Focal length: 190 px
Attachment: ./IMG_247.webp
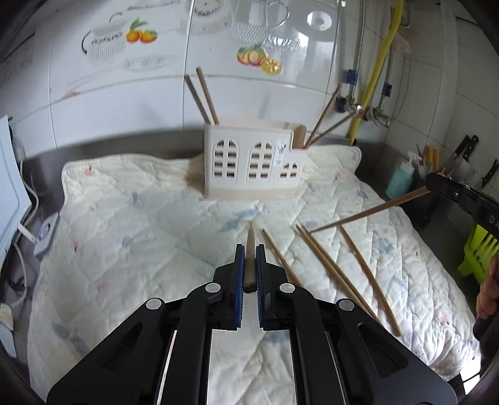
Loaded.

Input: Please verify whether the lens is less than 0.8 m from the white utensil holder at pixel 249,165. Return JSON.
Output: {"estimate": true}
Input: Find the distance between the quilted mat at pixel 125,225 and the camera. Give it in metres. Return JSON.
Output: {"estimate_m": 0.27}
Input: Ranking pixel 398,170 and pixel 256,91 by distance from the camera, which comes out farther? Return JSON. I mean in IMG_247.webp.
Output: {"estimate": "pixel 398,170"}
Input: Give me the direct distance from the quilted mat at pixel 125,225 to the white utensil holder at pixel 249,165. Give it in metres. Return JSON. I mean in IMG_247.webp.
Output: {"estimate_m": 0.24}
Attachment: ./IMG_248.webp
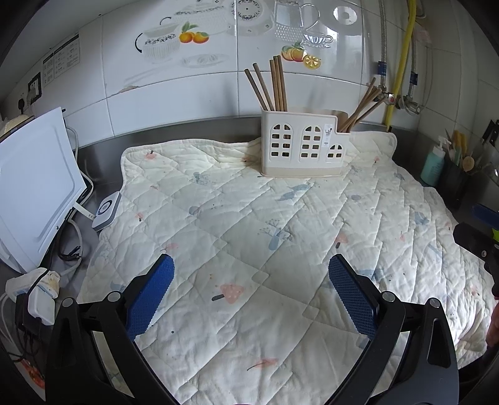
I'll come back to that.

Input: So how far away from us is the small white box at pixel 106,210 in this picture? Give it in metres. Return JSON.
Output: {"estimate_m": 0.30}
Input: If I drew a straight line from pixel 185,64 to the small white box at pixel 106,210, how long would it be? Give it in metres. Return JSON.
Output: {"estimate_m": 0.35}
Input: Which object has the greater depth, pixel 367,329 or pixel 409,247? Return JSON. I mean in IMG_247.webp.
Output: {"estimate": "pixel 409,247"}
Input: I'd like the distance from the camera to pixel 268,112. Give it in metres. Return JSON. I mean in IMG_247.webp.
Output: {"estimate_m": 0.40}
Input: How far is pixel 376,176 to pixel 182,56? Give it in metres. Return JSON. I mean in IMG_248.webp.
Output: {"estimate_m": 0.54}
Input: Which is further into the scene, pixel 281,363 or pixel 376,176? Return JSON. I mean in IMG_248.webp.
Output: {"estimate": "pixel 376,176"}
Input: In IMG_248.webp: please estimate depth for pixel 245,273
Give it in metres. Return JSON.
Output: {"estimate_m": 0.23}
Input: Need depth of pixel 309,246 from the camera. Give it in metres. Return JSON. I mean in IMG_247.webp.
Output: {"estimate_m": 0.29}
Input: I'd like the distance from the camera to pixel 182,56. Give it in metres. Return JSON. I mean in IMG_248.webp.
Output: {"estimate_m": 0.31}
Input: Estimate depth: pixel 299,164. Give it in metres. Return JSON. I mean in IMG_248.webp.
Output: {"estimate_m": 0.39}
